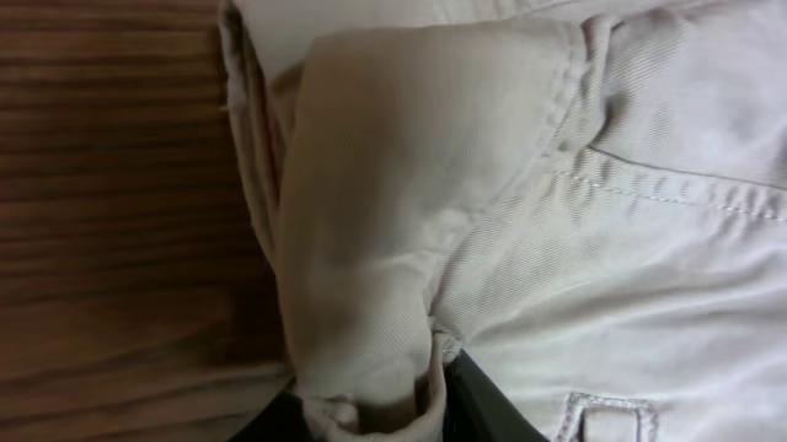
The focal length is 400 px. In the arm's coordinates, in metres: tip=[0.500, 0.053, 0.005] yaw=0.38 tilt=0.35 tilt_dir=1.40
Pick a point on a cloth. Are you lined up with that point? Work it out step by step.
Cloth: at (512, 171)
Spot straight below the gripper: (392, 363)
Offset right in the picture ≈ 0.030 m
Offset up in the picture ≈ 0.046 m
Picture right, in the arm's axes = (cos(yaw), sin(yaw)) = (cos(0.38), sin(0.38)) = (0.929, 0.371)
Picture up, in the arm's axes = (-sin(yaw), cos(yaw)) = (-0.371, 0.929)
Move = offset right · picture right + offset up · picture up = 0.030 · (0.929, 0.371) + 0.046 · (-0.371, 0.929) = (0.011, 0.054) m
Goal = tip + move = (0.500, 0.053) + (0.011, 0.054) = (0.511, 0.107) m
Distance to move = √(0.011² + 0.054²) = 0.055 m
Lined up (within 0.02 m)? 0.055 ≥ 0.02, so no
